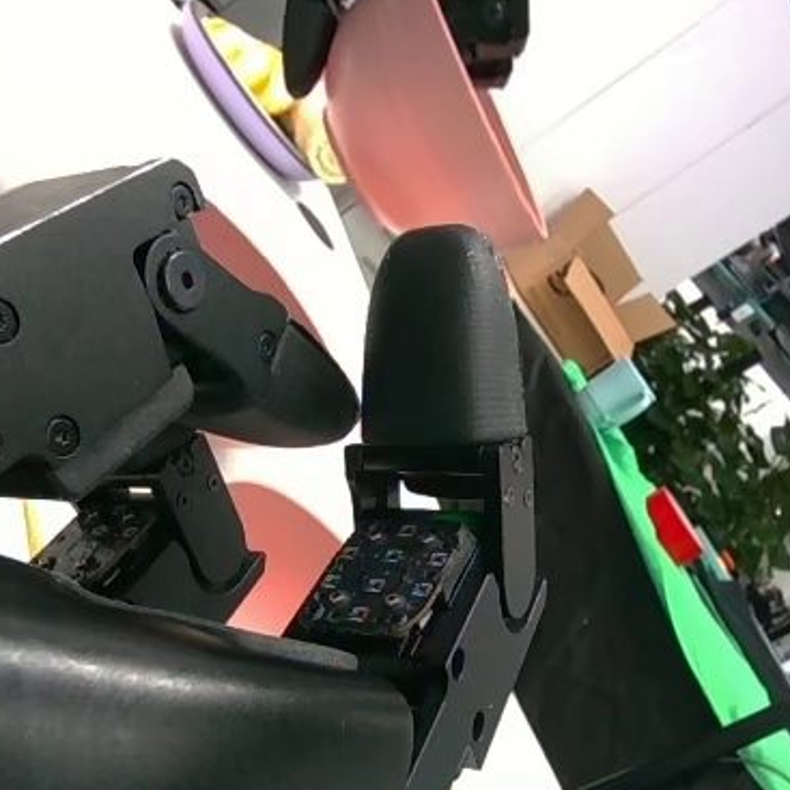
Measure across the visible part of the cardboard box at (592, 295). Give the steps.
Real span ≈ 41.3 cm
Edge pixels: (549, 227), (630, 354)
Apparent span = √((630 − 549)² + (354 − 227)²) = 151 px
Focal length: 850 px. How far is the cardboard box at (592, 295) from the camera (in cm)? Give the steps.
Distance from the camera = focal length × real span ÷ apparent span = 850 × 41.3 ÷ 151 = 232.5 cm
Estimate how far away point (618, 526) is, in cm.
101.0
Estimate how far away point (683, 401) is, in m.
3.989
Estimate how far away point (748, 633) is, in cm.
130.5
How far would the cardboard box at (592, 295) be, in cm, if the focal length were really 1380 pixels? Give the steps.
Distance from the camera = focal length × real span ÷ apparent span = 1380 × 41.3 ÷ 151 = 377.4 cm
